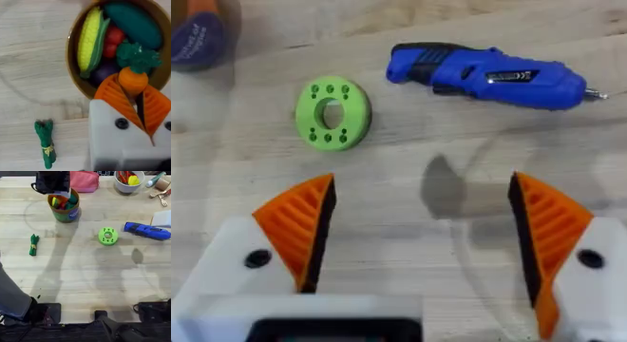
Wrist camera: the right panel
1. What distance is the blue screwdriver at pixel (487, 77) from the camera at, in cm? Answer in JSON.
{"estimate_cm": 33.8}
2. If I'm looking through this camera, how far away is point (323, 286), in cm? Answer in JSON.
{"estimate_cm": 44.1}
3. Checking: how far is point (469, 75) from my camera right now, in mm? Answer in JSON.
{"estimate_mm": 345}
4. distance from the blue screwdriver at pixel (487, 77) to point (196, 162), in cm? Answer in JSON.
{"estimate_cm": 39.7}
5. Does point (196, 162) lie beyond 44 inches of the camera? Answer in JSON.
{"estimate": false}
